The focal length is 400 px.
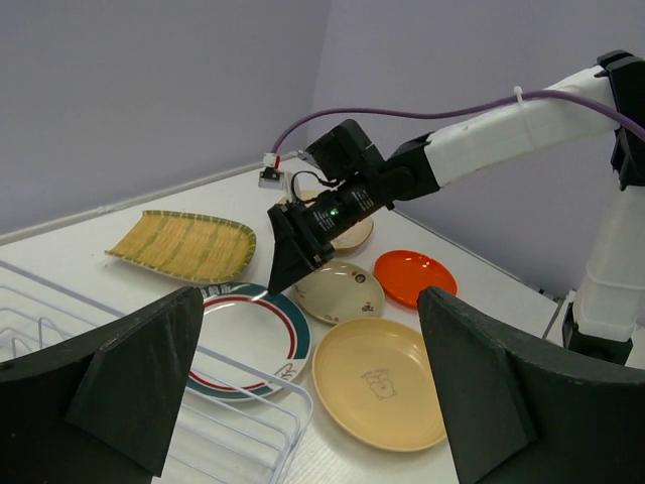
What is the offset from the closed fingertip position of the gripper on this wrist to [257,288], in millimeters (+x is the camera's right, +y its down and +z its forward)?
(-99, 47, 459)

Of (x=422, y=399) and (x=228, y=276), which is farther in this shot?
(x=228, y=276)

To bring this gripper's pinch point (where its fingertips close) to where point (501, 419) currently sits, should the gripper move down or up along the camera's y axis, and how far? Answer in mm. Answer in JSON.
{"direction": "down", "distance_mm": 20}

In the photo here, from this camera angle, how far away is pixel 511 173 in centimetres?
76.9

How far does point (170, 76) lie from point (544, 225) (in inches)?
29.67

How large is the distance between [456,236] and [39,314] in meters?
0.78

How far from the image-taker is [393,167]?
45.9cm

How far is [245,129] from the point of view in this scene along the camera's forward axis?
0.90m

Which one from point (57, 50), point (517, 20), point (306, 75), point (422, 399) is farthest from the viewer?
point (306, 75)

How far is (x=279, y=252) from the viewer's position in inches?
20.77

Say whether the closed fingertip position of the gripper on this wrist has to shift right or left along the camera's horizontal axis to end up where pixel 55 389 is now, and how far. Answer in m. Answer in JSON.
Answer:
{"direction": "left", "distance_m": 0.040}

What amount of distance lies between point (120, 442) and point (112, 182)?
0.74 metres

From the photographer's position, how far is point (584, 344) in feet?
1.55

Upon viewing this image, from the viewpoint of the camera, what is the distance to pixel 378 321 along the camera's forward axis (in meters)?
0.59

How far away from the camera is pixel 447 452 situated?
0.47 meters

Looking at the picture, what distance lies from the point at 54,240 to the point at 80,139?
168 millimetres

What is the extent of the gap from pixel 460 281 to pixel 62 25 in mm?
746

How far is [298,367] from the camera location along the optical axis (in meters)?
0.51

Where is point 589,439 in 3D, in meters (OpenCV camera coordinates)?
(0.039, 0.028, 0.057)

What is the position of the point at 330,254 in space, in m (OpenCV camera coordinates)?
(0.006, 0.009, 0.527)

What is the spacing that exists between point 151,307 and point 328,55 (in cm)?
95.6

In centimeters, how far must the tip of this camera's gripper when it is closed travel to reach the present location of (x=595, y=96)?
36.1

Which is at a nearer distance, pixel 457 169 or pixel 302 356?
pixel 457 169

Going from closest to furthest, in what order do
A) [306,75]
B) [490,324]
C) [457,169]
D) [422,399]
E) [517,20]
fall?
[490,324] → [457,169] → [422,399] → [517,20] → [306,75]

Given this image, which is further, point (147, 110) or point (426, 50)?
point (426, 50)

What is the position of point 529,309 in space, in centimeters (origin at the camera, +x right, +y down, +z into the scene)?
(37.1, 11.1, 71.2)

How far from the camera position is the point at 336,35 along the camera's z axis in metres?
0.91
